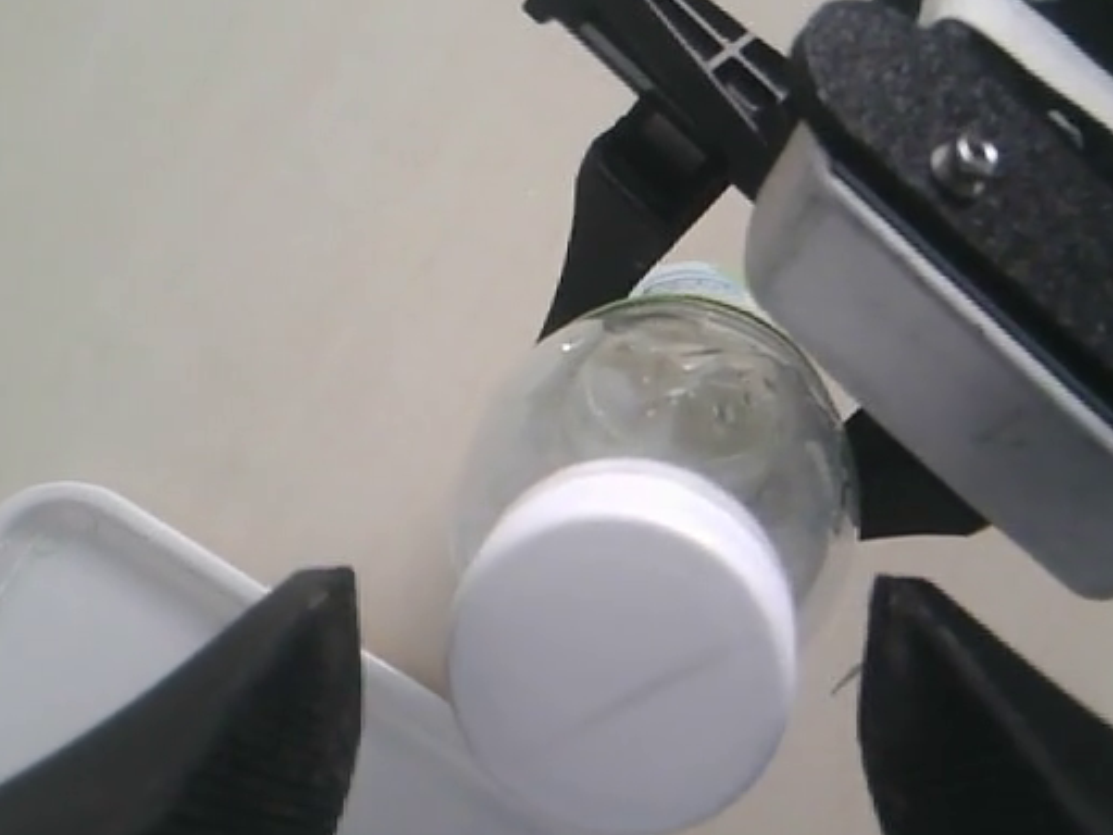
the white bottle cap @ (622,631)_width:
4 cm
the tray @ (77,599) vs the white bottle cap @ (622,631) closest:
the white bottle cap
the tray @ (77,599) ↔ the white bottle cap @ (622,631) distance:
29 cm
